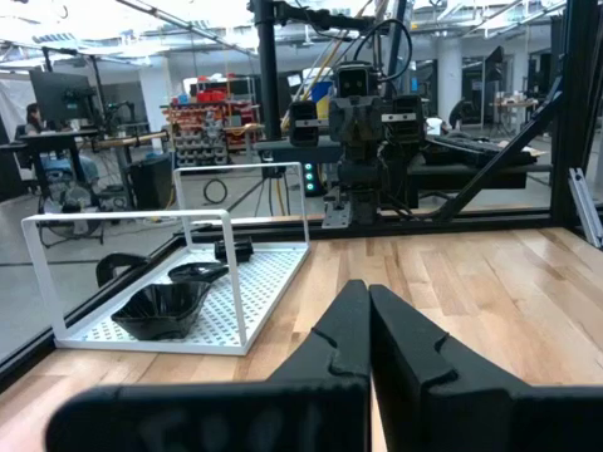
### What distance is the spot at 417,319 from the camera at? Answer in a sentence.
The z-distance from the camera to the spot at 417,319 is 8.1 centimeters.

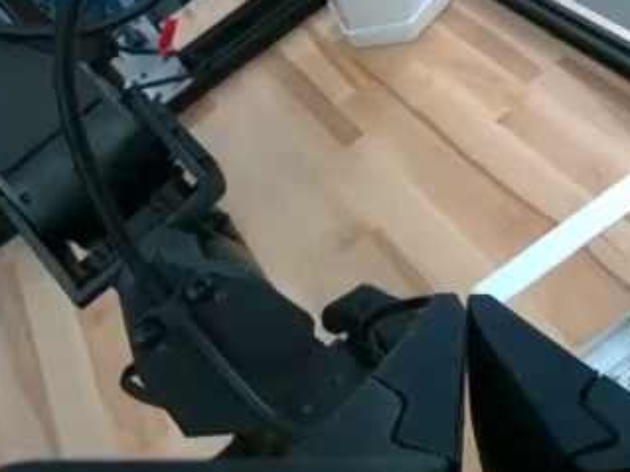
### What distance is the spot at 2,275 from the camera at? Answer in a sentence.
The z-distance from the camera to the spot at 2,275 is 70.7 centimeters.

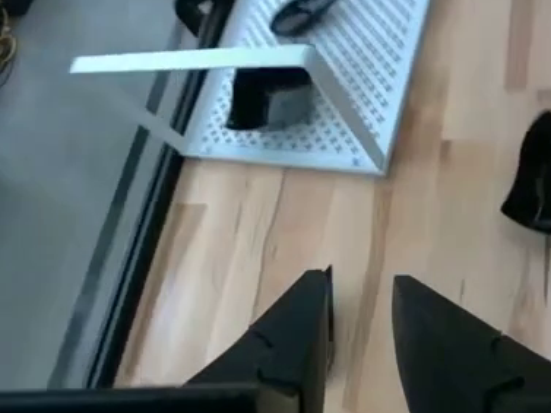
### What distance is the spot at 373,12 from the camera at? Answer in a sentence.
The z-distance from the camera to the spot at 373,12 is 46.2 centimeters.

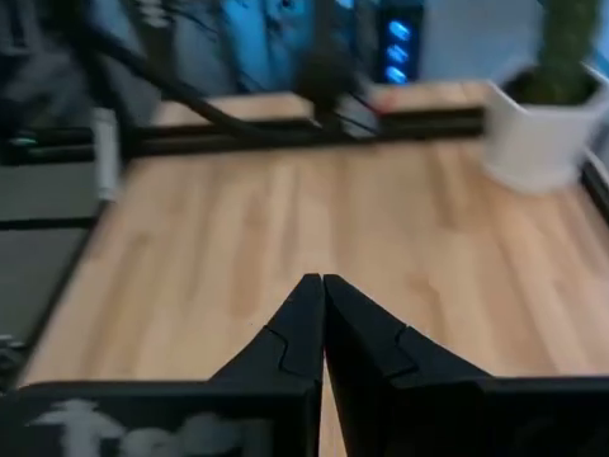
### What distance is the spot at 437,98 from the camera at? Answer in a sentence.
The z-distance from the camera to the spot at 437,98 is 77.8 centimeters.

